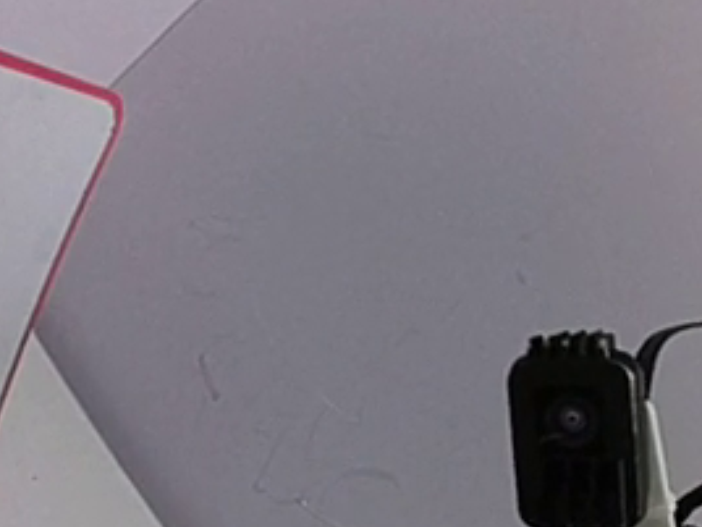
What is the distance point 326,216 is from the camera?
0.807 meters

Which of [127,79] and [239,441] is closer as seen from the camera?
[239,441]

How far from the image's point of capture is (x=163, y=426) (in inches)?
32.33

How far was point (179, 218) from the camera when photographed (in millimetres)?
855

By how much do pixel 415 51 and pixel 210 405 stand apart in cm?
37.4

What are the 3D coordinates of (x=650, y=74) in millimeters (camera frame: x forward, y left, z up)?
(733, -256, 168)

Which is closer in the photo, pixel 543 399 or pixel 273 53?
pixel 543 399

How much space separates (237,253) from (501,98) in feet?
0.915

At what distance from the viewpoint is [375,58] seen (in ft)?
2.681

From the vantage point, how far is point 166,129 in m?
0.876

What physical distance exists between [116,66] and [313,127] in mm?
229

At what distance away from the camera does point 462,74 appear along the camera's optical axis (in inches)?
31.02

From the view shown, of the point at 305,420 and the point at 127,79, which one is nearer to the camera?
the point at 305,420

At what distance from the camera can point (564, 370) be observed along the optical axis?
8.96 inches

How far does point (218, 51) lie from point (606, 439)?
0.725 metres

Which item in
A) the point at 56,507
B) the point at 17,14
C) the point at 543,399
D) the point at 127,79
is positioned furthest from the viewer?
the point at 127,79

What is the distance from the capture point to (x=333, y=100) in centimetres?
82.3

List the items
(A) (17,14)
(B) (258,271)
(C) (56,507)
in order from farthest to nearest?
1. (B) (258,271)
2. (A) (17,14)
3. (C) (56,507)

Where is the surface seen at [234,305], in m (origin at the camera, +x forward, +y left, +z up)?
(0.821, 0.108, -0.038)

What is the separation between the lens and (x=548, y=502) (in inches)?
9.13

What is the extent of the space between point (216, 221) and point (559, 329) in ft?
1.101

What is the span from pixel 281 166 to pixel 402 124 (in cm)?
11.9

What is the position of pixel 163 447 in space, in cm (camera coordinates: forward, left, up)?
(81.7, 17.9, -16.9)
